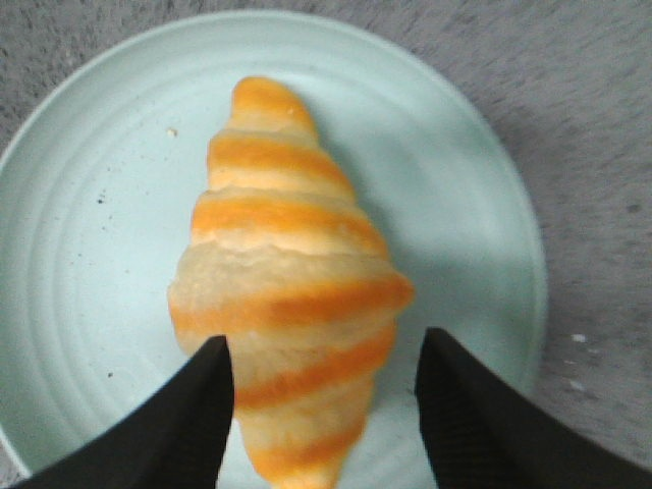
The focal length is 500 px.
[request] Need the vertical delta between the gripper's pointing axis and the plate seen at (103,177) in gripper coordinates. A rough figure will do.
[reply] Up 2 centimetres.
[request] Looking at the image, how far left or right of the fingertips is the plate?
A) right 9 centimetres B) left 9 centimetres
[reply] B)
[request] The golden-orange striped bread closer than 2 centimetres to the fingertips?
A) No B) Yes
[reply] A)
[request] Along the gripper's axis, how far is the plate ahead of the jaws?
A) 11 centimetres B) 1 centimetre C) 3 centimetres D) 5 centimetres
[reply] A)
